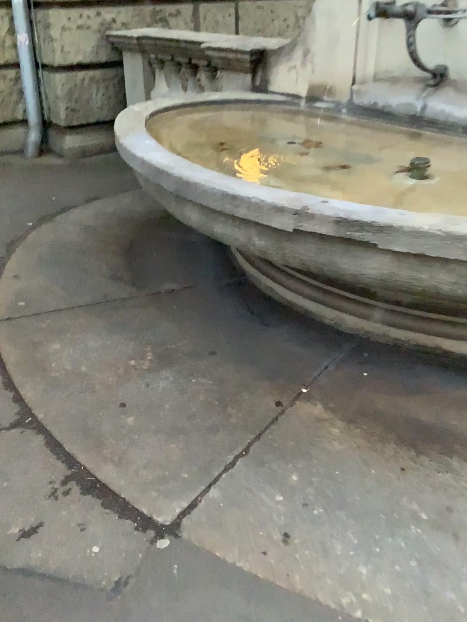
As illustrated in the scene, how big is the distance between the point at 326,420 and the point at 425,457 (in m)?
0.36

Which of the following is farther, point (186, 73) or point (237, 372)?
point (186, 73)

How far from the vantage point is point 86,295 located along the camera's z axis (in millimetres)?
3075

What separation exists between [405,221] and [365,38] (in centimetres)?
183

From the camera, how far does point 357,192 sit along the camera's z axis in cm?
326

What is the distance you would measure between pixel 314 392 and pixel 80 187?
3.06 meters

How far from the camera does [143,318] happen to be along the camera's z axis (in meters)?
2.87

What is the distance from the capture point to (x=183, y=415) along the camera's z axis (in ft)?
7.39

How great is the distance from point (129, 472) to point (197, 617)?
0.56 meters

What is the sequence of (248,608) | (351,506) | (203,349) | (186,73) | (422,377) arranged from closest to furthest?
(248,608) → (351,506) → (422,377) → (203,349) → (186,73)

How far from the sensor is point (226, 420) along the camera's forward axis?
2.22m

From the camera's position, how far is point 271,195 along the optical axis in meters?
2.01

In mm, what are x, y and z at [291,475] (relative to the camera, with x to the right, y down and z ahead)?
(186, 526, 1976)

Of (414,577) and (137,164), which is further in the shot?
(137,164)

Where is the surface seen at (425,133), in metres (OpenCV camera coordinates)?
(0.96, -0.89, 3.01)

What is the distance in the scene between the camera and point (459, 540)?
5.82 ft

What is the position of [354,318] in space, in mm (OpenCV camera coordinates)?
(536, 31, 2702)

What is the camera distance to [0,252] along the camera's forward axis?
3.58 m

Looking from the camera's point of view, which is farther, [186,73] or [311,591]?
[186,73]

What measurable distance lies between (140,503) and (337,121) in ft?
7.96

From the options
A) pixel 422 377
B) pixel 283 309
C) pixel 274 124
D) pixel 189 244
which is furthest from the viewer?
pixel 274 124

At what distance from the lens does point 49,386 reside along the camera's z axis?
240cm

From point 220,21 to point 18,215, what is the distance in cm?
215
